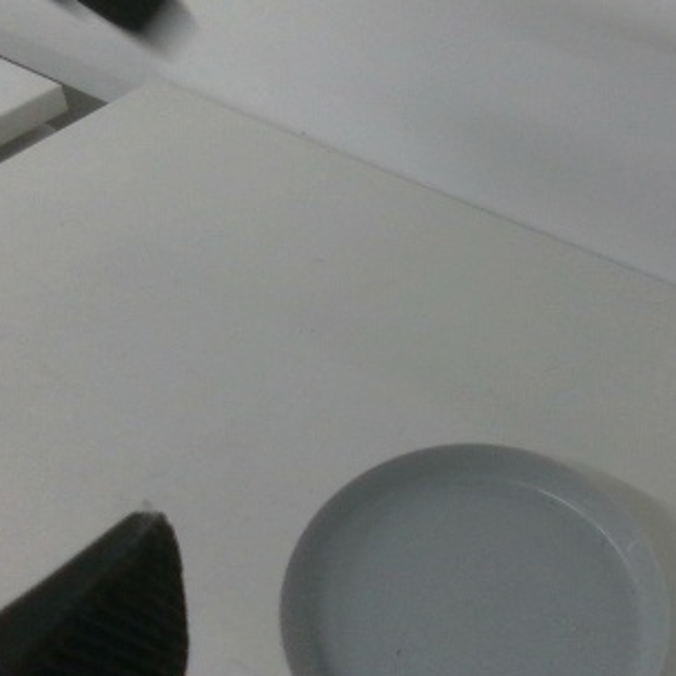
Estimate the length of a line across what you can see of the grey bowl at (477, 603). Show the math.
True size ~ 19.2 cm
Opposite edges: (284, 584), (668, 584)
Apparent size = 668 - 284 = 384 px
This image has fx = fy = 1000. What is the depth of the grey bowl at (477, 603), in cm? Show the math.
Distance = focal length * true size / apparent size = 1000 * 19.2 / 384 = 50.0 cm
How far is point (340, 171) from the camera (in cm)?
77.6
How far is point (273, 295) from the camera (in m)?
0.674
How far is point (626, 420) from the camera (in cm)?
59.9
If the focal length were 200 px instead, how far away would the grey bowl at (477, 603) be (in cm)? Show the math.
Distance = focal length * true size / apparent size = 200 * 19.2 / 384 = 10.0 cm
